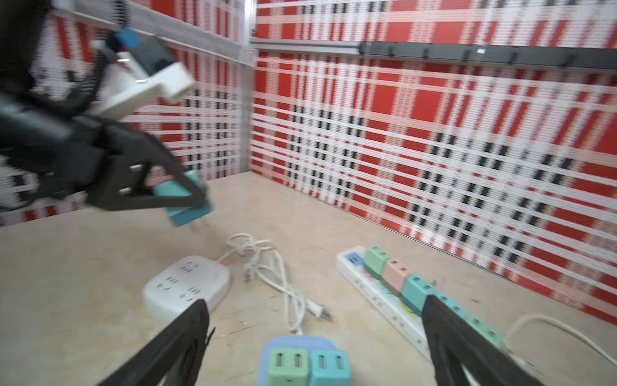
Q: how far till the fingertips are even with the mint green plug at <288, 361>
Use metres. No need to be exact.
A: 0.06 m
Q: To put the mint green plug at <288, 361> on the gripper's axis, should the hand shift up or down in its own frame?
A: Down
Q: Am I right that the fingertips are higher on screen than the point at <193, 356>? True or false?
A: True
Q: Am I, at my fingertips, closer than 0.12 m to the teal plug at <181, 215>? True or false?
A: False
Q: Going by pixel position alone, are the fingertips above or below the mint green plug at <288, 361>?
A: Above
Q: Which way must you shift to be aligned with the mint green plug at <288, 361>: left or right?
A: Left
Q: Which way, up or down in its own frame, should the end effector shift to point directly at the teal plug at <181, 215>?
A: Down
